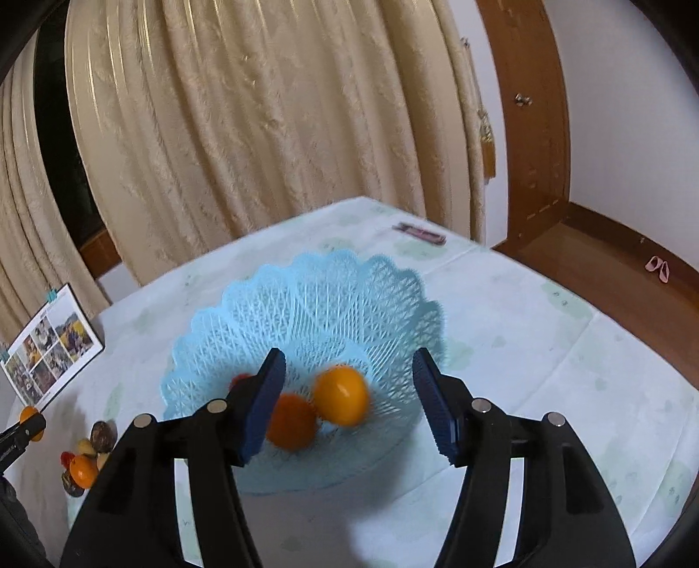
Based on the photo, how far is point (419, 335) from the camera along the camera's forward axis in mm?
176

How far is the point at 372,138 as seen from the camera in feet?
2.26

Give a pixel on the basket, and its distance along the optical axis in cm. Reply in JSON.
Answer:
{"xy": [306, 306], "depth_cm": 26.3}

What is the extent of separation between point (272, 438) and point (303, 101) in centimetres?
77.7

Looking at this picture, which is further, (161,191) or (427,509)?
(161,191)

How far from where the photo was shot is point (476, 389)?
165mm

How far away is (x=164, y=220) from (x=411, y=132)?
2.424 feet

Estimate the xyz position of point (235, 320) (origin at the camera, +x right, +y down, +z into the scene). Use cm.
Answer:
(-10.9, 3.3, 24.6)

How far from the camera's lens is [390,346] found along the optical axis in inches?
7.95

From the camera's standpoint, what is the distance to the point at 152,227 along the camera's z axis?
0.57m

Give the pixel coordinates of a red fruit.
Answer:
(239, 378)

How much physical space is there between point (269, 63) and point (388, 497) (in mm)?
746

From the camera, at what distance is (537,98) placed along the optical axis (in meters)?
1.00

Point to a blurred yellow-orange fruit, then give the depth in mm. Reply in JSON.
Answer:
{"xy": [341, 395], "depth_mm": 147}

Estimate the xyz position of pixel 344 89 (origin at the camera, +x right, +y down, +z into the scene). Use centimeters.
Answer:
(-0.7, -52.7, 57.8)

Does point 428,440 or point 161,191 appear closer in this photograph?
point 428,440

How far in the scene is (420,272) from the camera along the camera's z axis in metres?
0.29

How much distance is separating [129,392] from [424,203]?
3.054 feet

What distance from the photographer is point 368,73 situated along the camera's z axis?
0.59 meters

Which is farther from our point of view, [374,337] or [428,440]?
[374,337]
